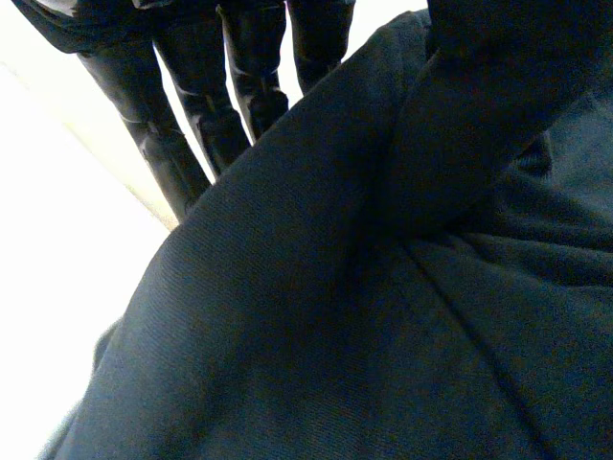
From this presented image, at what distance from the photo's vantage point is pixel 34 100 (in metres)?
0.420

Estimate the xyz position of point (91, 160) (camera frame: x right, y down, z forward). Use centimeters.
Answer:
(-24.5, -8.3, 42.3)

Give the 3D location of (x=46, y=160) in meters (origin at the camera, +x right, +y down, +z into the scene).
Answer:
(-0.268, -0.075, 0.382)

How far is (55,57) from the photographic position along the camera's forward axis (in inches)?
16.65

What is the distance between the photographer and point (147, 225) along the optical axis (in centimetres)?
43.0

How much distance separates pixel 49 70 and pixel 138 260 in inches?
9.70

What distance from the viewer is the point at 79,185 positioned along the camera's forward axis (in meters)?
0.388

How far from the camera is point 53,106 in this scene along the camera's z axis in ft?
1.411

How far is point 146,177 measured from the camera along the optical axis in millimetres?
455

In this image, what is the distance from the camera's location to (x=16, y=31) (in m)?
0.415

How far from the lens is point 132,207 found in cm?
43.0

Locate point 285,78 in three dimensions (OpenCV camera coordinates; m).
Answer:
(-0.027, -0.194, 0.470)

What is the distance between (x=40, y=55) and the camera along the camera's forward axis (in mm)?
421
